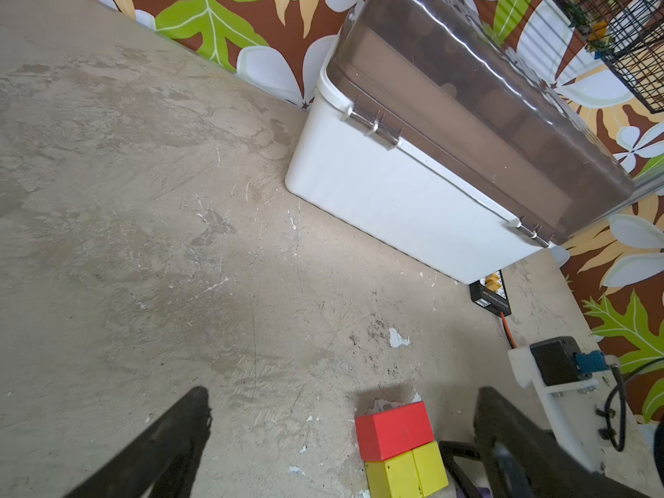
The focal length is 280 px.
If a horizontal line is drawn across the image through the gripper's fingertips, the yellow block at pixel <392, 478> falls below it.
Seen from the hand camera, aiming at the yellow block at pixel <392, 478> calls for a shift down.
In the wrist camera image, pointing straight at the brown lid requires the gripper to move up.
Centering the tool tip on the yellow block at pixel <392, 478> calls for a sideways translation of 4 cm to the right.
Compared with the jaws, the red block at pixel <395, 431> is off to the right.
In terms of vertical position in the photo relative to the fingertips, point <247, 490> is further down.
